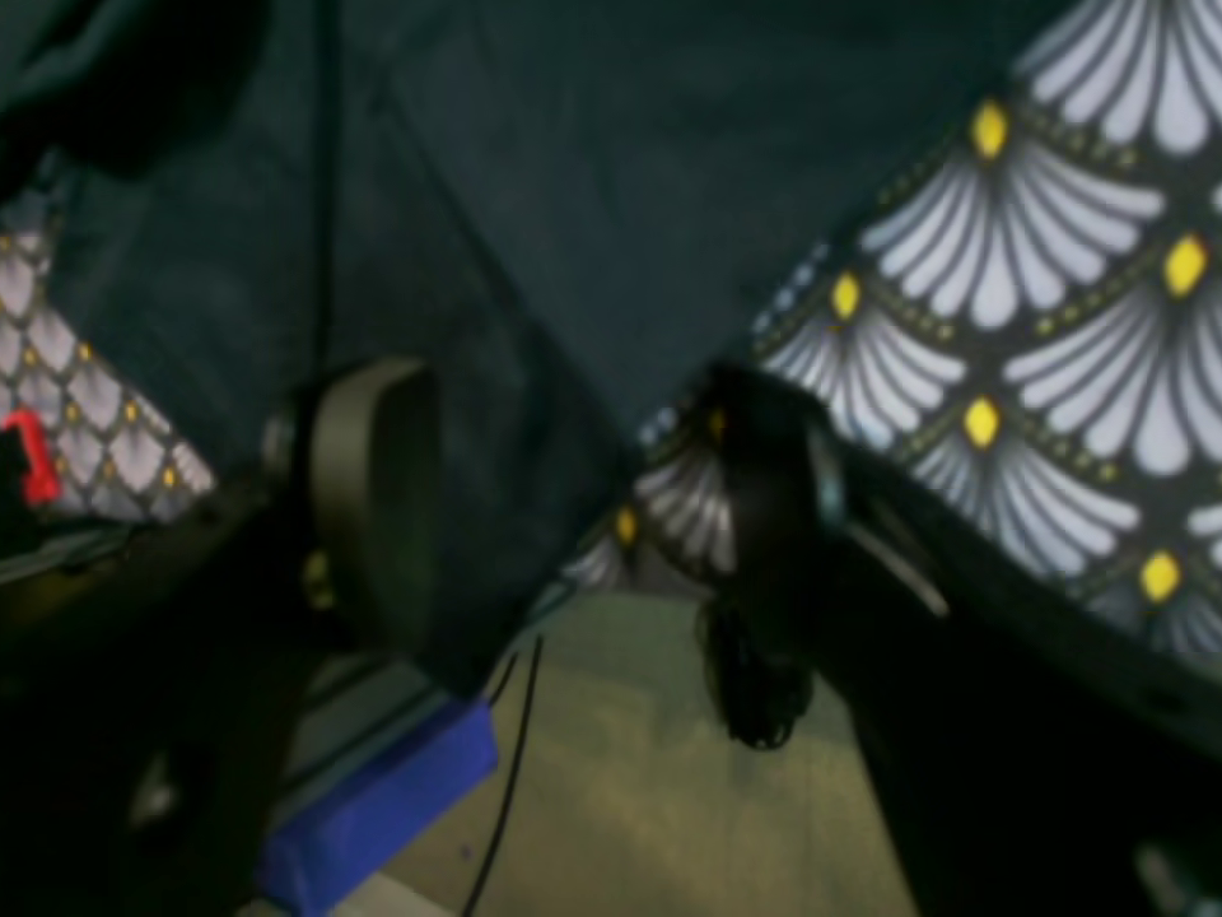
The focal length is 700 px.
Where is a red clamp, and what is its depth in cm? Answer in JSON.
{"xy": [42, 485], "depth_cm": 24.4}
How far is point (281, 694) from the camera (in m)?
0.081
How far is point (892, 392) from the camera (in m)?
0.104
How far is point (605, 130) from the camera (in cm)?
11.6
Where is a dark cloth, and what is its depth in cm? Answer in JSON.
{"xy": [607, 150], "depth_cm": 11.7}
